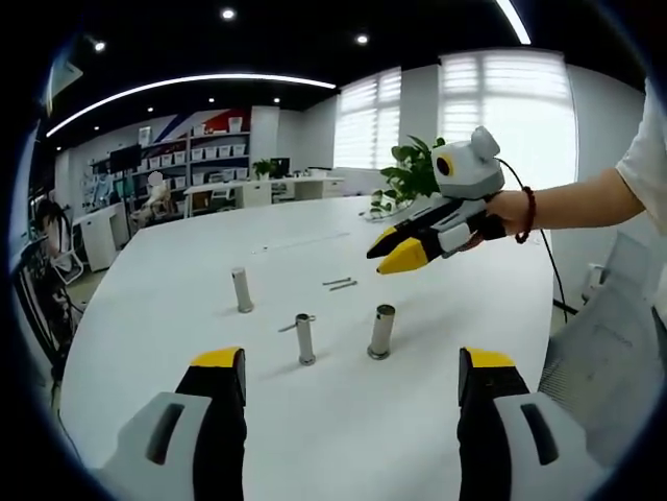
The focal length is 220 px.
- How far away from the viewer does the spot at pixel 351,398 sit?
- 180 mm.
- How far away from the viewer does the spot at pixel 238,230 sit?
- 658 mm.
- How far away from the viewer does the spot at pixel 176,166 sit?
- 3399 mm.
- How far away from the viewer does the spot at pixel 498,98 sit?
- 1558 mm.
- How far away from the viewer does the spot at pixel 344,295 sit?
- 351 mm.
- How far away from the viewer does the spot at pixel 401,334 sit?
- 269 mm.
